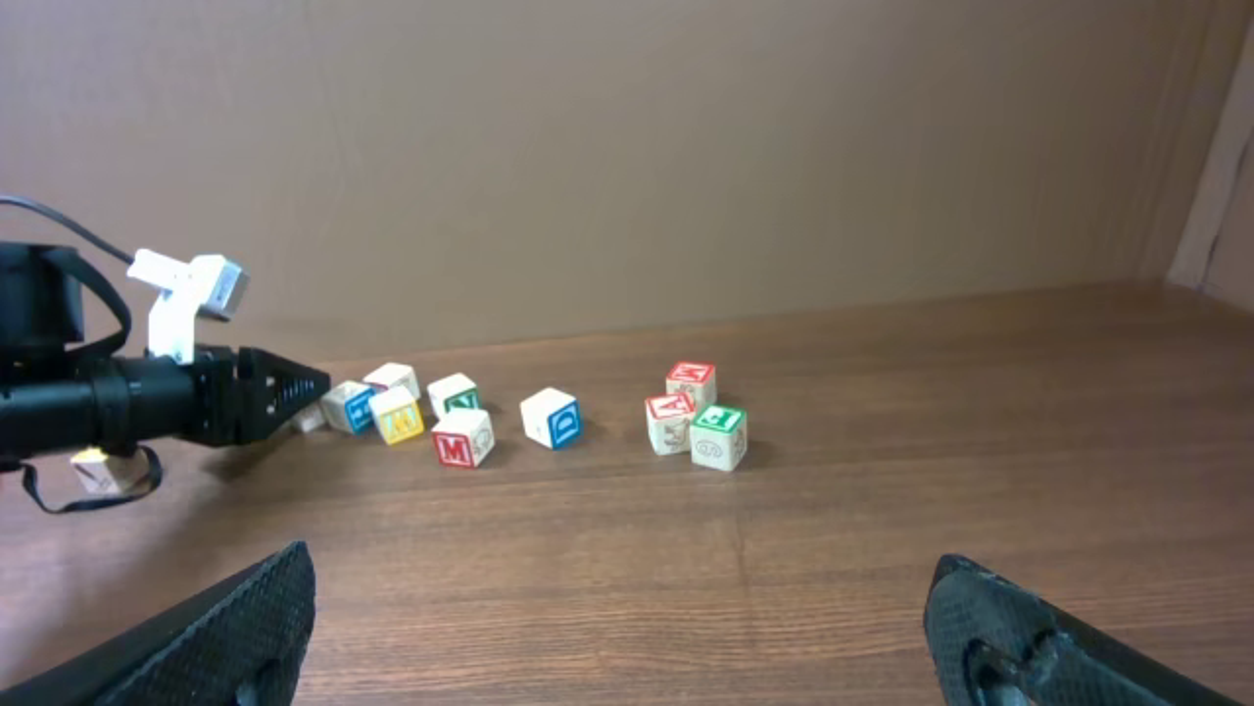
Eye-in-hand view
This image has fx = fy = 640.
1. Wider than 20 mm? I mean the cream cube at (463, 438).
Yep.
